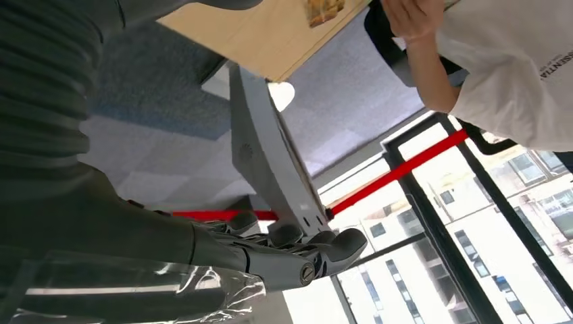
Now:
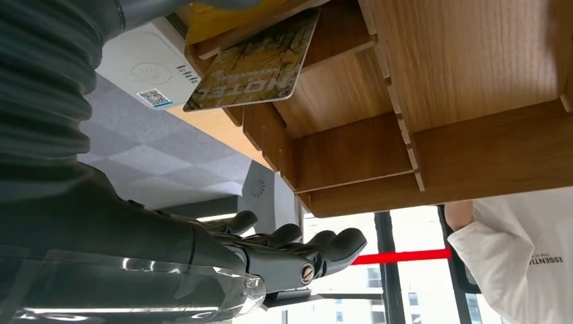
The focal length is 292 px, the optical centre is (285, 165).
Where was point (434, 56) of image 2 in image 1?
out of view
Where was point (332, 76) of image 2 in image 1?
out of view
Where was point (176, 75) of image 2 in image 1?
out of view
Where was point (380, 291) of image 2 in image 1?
[421, 229]
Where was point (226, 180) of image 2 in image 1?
[229, 181]
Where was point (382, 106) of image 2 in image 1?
out of view
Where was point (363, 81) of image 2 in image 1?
out of view
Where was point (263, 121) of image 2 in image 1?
out of view
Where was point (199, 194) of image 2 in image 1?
[211, 207]
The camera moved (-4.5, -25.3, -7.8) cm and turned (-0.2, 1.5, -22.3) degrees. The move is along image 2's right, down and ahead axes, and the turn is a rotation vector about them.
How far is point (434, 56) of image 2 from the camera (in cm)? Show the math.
Match in image 1: out of view, so can't triangulate
Estimated depth ~ 18.4 cm
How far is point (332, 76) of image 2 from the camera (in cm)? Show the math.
Match in image 1: out of view, so can't triangulate
Estimated depth ~ 20.8 cm
